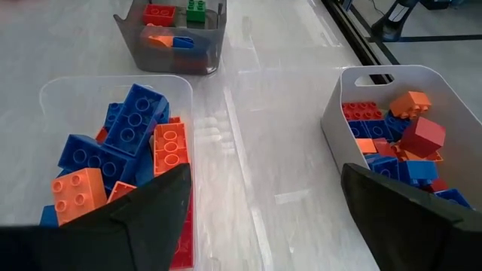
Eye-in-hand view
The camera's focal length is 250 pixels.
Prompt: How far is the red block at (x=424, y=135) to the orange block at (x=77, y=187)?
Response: Somewhere around 34.8 centimeters.

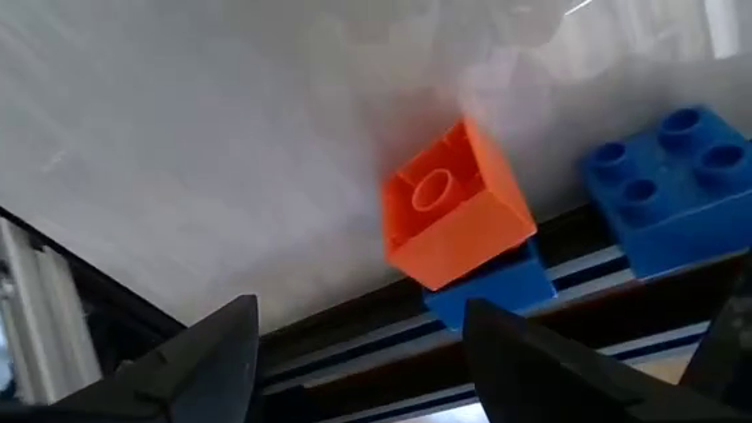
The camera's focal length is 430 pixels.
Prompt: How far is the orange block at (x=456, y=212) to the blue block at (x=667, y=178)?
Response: Somewhere around 5.5 centimeters.

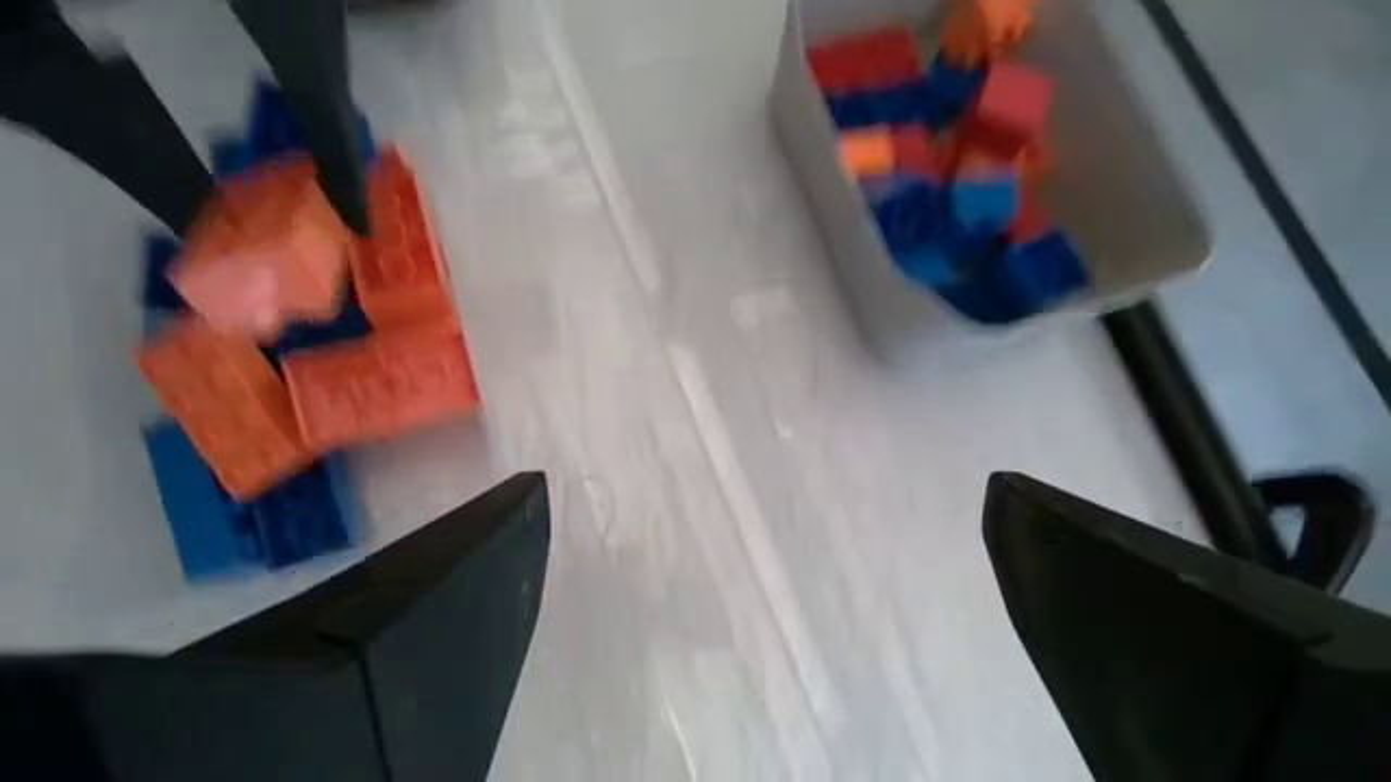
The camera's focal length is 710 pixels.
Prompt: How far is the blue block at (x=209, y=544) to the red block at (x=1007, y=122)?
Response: Somewhere around 37.7 centimeters.

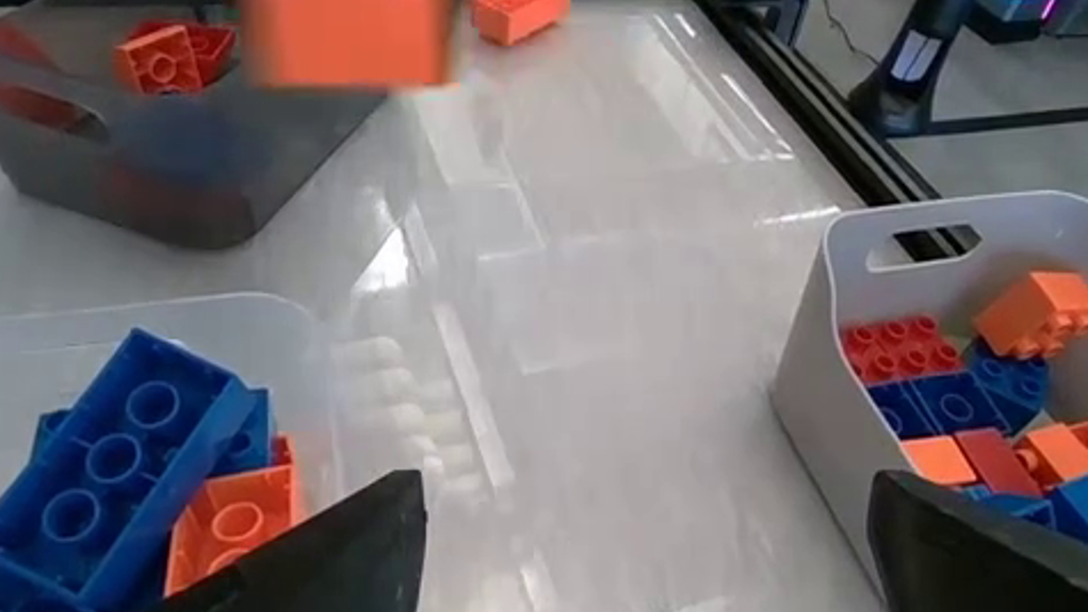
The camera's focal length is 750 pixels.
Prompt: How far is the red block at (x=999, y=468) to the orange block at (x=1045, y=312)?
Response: Somewhere around 7.2 centimeters.

